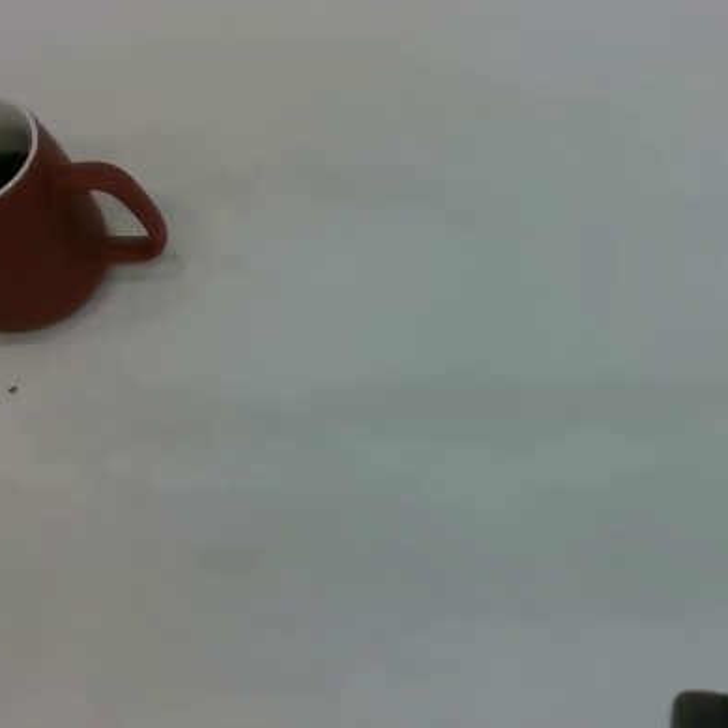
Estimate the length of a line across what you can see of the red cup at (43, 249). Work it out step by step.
Physical span ~ 10.2 cm
Endpoints: (43, 128), (43, 326)
Span in pixels = 326 - 128 = 198 px
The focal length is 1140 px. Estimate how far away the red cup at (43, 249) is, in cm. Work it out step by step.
Distance = focal length * physical span / span in pixels = 1140 * 10.2 / 198 = 58.7 cm
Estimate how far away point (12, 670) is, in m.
0.50
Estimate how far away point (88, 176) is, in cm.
54.6
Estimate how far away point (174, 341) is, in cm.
58.6
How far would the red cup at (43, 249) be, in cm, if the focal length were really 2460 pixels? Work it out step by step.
Distance = focal length * physical span / span in pixels = 2460 * 10.2 / 198 = 126.7 cm
